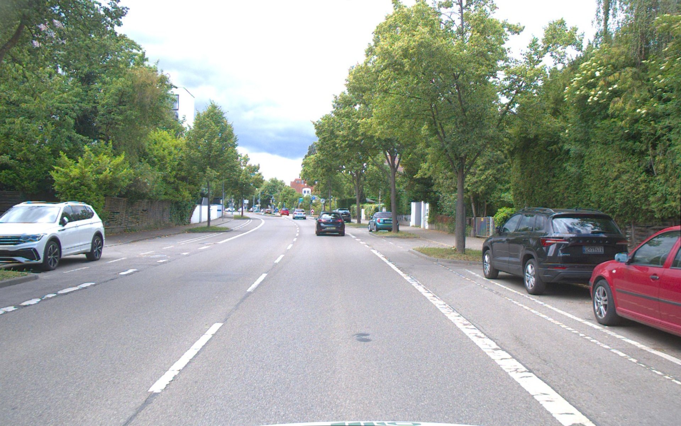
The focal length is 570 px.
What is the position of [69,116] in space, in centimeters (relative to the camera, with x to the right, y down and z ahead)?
(-1464, -469, 3032)

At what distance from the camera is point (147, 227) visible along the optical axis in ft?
112

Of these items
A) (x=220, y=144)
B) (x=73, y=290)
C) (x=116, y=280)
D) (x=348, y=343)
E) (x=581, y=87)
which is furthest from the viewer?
(x=220, y=144)

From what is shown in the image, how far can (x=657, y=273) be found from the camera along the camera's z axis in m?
6.86

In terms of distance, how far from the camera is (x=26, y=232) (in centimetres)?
1379

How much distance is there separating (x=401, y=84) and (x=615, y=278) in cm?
1301

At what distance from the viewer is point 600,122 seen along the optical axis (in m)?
15.2

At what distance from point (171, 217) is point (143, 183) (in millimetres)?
12083

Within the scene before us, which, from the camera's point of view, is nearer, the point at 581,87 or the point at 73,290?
the point at 73,290

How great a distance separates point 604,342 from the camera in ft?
22.7

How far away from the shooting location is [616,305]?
307 inches

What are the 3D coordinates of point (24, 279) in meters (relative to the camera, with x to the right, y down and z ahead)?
(-6.70, 1.39, 11.93)

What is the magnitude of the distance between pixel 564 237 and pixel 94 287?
9.10 meters

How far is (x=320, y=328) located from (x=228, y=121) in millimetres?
34458

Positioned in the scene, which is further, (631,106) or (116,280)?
(631,106)

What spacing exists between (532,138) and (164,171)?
76.2 ft

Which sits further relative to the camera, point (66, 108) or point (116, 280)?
point (66, 108)

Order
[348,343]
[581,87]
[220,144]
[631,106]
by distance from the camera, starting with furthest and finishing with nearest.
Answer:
[220,144], [581,87], [631,106], [348,343]

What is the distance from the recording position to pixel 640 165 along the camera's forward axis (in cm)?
1400

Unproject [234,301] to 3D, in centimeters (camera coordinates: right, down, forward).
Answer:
(-188, 149, 968)

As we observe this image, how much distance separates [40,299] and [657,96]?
46.9 ft

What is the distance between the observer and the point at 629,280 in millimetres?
7521

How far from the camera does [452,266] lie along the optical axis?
16.3 metres
